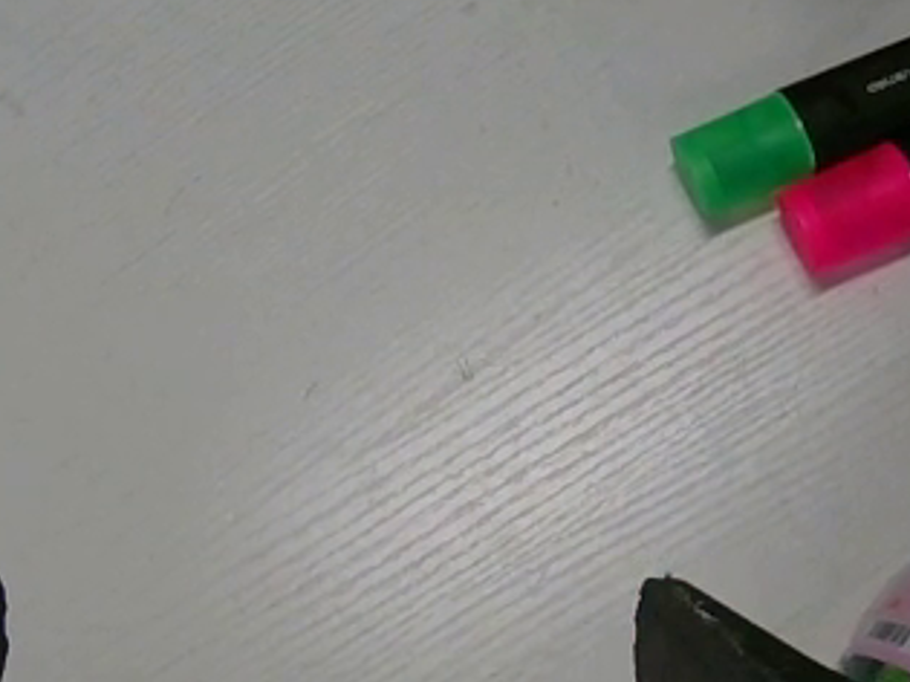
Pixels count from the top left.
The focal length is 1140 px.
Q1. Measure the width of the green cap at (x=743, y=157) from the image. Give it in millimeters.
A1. 34 mm

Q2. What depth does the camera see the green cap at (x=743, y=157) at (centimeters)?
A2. 31.3 cm

